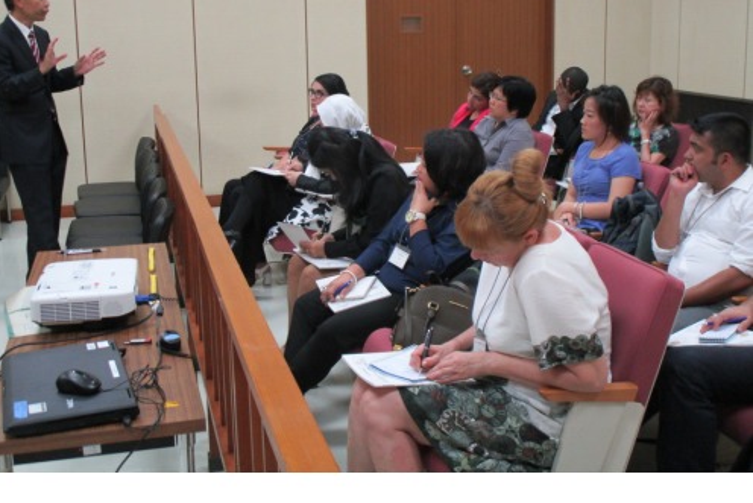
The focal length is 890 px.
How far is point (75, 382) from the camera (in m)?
1.992
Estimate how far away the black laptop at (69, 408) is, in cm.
200.8
